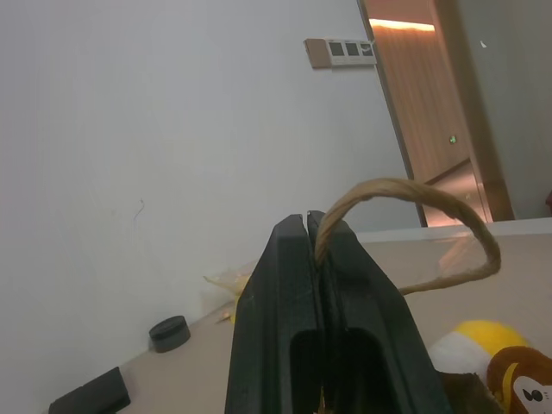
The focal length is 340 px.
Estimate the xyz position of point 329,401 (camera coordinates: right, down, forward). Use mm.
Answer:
(11, 38, 67)

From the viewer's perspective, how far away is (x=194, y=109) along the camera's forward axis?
0.774m

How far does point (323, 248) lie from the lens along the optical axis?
0.070 m

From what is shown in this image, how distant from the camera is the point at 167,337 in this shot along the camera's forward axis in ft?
1.951

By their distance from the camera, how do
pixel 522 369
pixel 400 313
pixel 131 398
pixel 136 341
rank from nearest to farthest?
pixel 400 313
pixel 522 369
pixel 131 398
pixel 136 341

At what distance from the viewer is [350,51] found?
1087 mm

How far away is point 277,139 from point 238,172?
0.150 meters

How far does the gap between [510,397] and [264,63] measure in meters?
0.846

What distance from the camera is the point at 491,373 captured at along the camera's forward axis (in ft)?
0.780

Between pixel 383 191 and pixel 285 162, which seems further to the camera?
pixel 285 162

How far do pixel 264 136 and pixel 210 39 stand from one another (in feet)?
0.861

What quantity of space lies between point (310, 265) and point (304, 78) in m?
0.971

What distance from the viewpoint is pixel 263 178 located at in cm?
84.9

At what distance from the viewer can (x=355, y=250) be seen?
0.230 feet

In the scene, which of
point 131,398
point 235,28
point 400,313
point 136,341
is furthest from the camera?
point 235,28

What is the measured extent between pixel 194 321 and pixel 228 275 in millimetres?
118

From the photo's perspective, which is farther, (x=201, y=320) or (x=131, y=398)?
(x=201, y=320)

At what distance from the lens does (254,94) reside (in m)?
0.854

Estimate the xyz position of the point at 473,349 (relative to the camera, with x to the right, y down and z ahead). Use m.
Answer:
(0.155, 0.112, 0.266)

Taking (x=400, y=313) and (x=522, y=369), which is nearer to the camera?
(x=400, y=313)

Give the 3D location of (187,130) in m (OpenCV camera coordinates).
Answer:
(-0.197, -0.173, 0.760)

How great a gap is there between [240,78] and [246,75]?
21mm

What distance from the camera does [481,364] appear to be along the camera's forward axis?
25.3 centimetres
